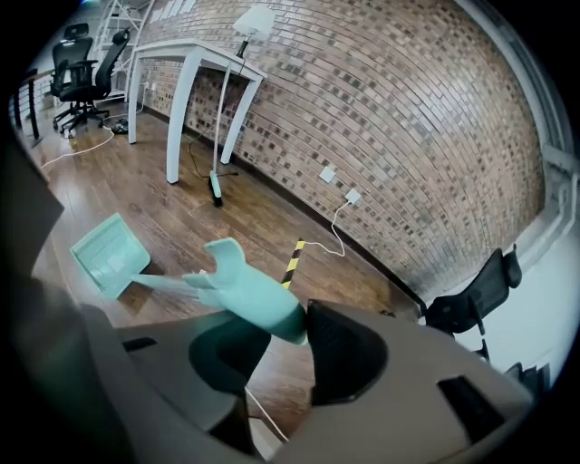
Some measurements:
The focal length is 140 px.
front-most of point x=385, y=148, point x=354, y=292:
point x=385, y=148
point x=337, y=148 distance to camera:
787 millimetres
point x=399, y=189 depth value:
784 millimetres
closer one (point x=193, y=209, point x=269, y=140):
point x=193, y=209
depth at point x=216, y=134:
583 millimetres
